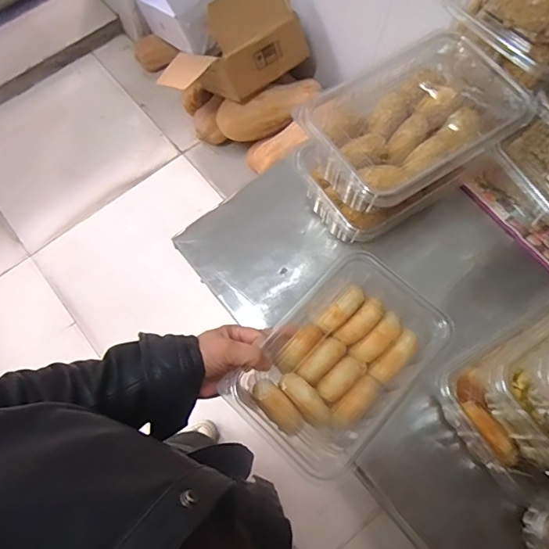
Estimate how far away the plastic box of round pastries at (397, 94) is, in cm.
49.3
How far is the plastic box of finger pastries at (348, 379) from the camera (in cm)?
48.4
